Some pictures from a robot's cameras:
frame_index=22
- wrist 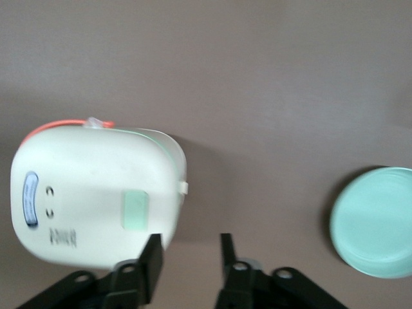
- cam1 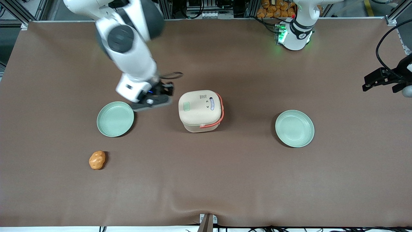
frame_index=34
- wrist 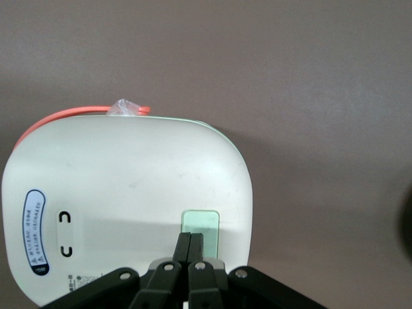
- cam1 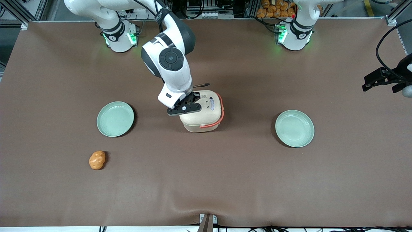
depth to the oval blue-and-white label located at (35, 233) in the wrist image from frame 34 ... 17 cm.
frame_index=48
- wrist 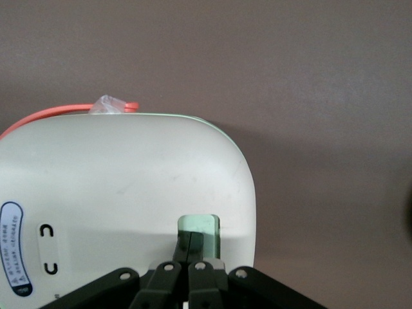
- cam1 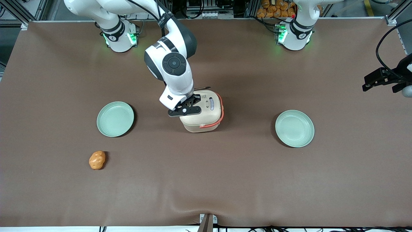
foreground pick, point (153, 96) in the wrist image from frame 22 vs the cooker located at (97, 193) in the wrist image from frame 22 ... The cooker located at (97, 193) in the wrist image from frame 22.
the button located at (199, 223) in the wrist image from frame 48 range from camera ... 15 cm.
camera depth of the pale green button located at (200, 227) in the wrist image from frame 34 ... 17 cm.
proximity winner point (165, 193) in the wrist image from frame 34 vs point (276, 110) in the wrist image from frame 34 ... Point (165, 193) in the wrist image from frame 34.
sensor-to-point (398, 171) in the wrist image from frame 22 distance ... 42 cm.
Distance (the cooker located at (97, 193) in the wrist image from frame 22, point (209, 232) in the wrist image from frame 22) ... 25 cm.
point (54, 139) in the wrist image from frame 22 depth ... 26 cm.
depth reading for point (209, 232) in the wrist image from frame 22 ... 45 cm.
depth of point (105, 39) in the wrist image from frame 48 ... 30 cm.
